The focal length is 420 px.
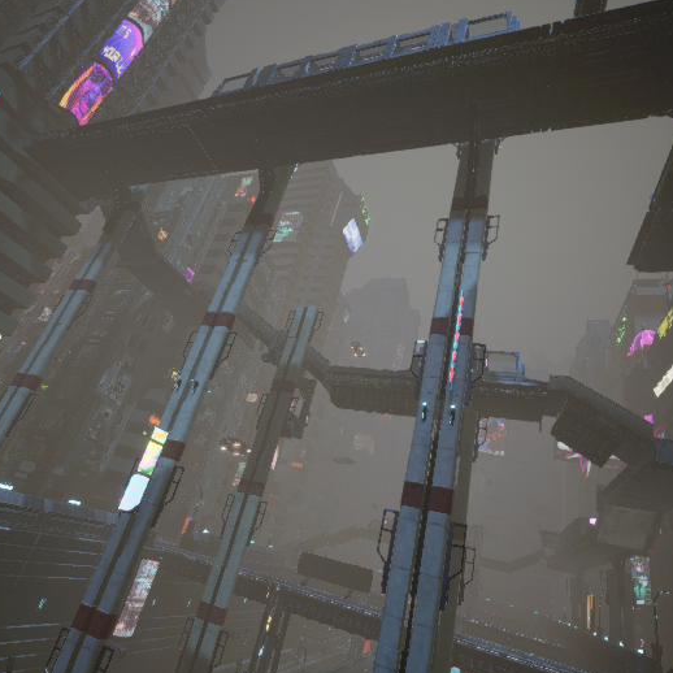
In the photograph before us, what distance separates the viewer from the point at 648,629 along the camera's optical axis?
185ft

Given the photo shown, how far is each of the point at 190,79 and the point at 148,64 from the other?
16.3m

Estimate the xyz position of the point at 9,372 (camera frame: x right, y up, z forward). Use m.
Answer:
(-41.70, -4.78, 53.12)

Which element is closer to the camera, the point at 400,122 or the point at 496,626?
the point at 400,122

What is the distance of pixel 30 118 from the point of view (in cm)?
3976

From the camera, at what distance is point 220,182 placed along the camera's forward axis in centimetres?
6345

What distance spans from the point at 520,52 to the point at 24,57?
133 ft

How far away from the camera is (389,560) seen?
17391 mm

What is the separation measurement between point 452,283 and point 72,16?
44.2 metres

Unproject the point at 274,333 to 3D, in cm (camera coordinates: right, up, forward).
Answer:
(-597, 15, 4046)

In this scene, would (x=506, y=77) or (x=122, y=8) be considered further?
(x=122, y=8)

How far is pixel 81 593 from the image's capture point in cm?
3197

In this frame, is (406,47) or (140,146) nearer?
(406,47)

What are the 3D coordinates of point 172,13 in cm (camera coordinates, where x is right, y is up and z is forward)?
(-2074, 4042, 5600)

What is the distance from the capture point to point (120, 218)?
3908 cm

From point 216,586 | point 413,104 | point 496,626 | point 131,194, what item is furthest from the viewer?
point 496,626

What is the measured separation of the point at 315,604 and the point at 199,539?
59.4ft

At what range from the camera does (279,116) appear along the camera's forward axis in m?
29.8

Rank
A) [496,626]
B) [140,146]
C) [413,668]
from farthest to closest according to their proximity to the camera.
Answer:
[496,626]
[140,146]
[413,668]

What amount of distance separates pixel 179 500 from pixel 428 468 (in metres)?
52.7

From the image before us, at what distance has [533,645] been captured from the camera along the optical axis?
1964 inches

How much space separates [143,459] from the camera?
2246 centimetres

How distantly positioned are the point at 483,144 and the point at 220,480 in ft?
198
